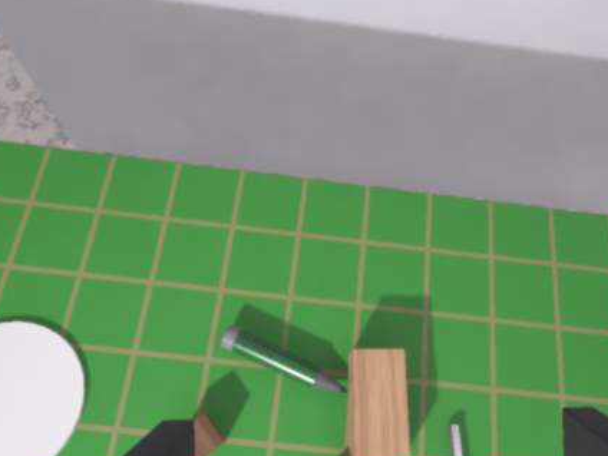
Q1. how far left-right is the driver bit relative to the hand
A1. Right: 6.5 centimetres.

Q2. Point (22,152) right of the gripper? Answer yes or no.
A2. No.

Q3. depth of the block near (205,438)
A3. 34.5 centimetres.

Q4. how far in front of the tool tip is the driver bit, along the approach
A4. 21.2 centimetres.

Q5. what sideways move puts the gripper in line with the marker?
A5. Left: 5.1 centimetres.

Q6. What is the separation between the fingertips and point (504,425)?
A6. 25.9 centimetres.

